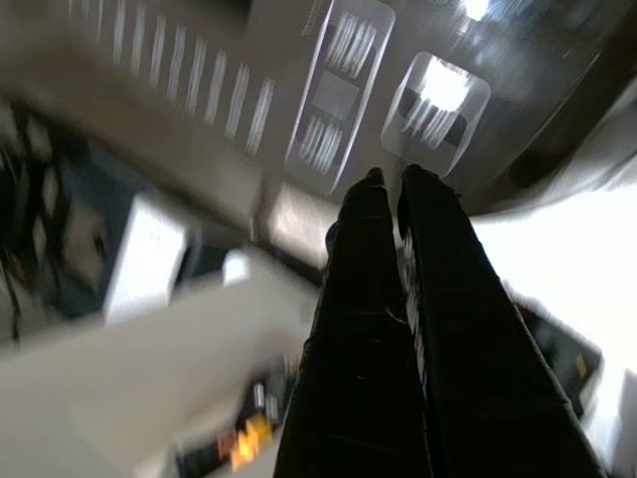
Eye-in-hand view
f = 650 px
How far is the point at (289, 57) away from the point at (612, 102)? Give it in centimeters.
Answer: 9.1 centimeters
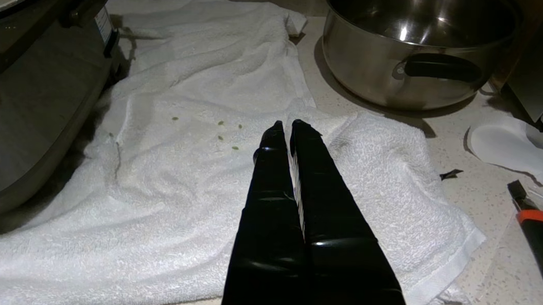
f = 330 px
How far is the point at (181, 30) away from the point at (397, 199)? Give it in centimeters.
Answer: 44.7 centimeters
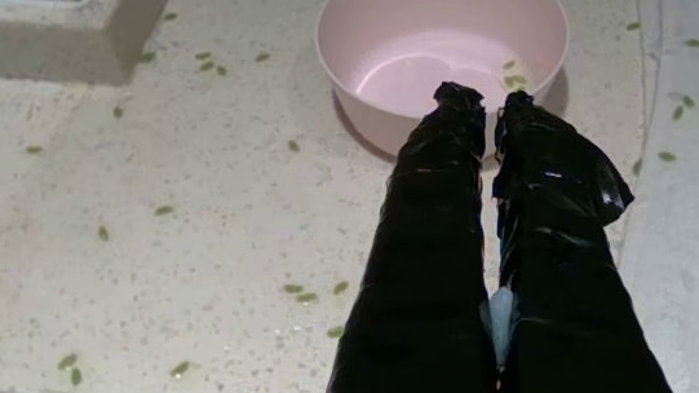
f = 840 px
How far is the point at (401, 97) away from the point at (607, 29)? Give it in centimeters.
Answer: 11.0 centimeters
